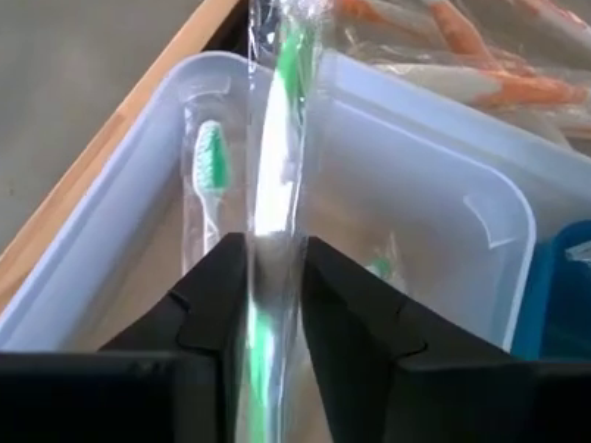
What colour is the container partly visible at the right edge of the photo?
The container at the right edge is blue.

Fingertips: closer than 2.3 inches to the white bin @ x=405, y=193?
No

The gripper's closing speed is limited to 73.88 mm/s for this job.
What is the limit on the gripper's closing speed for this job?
The gripper's closing speed is limited to 73.88 mm/s.

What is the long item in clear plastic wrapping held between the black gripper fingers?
It is a packaged toothbrush.

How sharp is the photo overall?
Slightly soft and blurry

